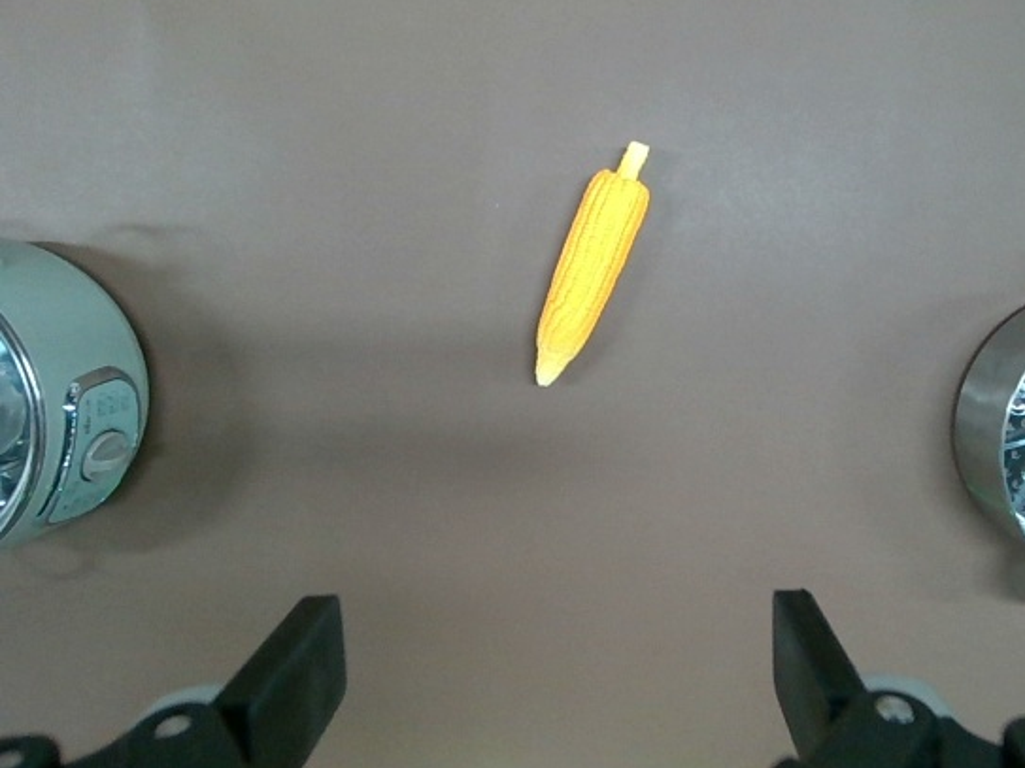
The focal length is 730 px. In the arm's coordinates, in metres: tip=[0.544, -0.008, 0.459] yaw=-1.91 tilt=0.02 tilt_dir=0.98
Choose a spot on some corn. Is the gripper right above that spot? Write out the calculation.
Corn: pixel (593, 268)
Spot straight below the gripper: (601, 344)
Error right in the picture: about -0.004 m
Error up in the picture: about 0.065 m
Picture right, in the arm's axes = (cos(yaw), sin(yaw)) = (cos(-1.91), sin(-1.91)) = (-0.333, -0.943)
Picture up, in the arm's axes = (-sin(yaw), cos(yaw)) = (0.943, -0.333)
Move = error right * picture right + error up * picture up = -0.004 * (-0.333, -0.943) + 0.065 * (0.943, -0.333) = (0.063, -0.018) m
New position = tip + move = (0.544, -0.008) + (0.063, -0.018) = (0.607, -0.026) m
Length of the move = sqrt(0.063^2 + (-0.018)^2) = 0.066 m
Lined up (within 0.02 m)? 0.066 >= 0.02, so no
